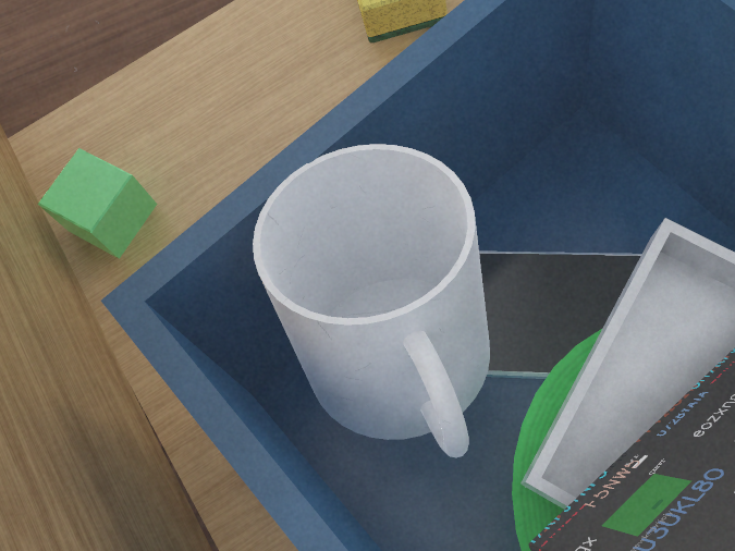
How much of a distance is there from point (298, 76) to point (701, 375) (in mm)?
340

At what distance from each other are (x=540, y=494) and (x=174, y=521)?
0.196 metres

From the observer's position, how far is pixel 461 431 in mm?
355

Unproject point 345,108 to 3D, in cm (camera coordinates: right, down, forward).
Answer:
(-1.0, -7.4, 40.3)

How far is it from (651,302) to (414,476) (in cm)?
17.1

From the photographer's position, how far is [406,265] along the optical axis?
0.465 m

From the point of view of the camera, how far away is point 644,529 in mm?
291

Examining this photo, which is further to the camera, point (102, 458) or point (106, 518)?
point (102, 458)

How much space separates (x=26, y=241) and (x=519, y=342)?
28.7cm

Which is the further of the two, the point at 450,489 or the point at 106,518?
the point at 450,489

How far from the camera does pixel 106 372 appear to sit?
520mm

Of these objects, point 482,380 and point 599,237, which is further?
point 599,237

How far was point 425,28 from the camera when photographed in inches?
24.21

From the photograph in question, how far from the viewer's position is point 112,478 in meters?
0.423

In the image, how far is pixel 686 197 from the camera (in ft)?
1.770

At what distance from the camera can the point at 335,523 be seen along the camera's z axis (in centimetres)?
37.7

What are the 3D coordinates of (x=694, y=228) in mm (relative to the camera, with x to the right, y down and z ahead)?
(193, -28, 532)
